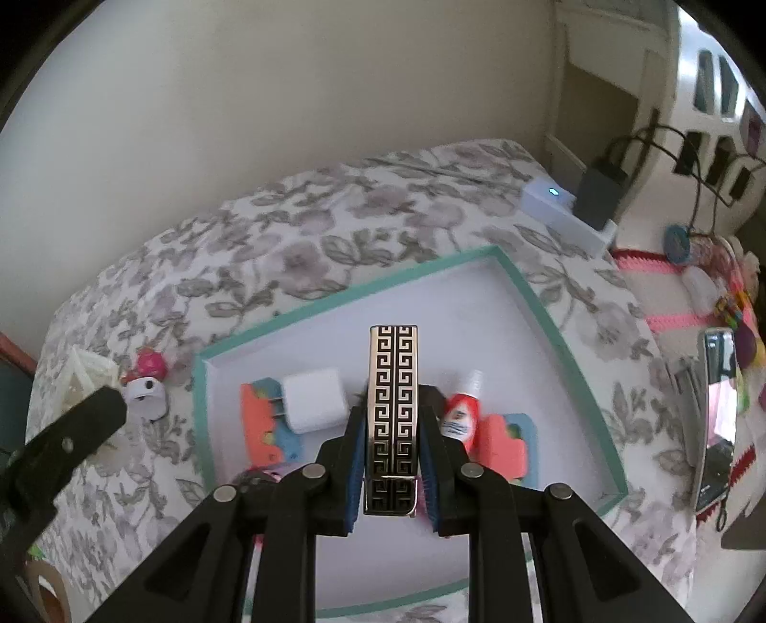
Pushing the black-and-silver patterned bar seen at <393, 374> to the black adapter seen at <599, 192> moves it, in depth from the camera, farther
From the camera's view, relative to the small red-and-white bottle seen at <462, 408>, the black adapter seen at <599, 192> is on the right.
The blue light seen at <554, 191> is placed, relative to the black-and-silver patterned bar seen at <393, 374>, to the right in this shot.
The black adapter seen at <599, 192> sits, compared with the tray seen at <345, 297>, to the right in the photo.
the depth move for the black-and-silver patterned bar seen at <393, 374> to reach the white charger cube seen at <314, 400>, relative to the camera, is farther
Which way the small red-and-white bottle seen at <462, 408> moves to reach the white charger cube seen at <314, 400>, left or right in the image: left.
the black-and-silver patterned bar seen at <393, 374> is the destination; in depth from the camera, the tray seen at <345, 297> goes closer
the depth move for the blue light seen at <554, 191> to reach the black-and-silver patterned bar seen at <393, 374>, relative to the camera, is closer
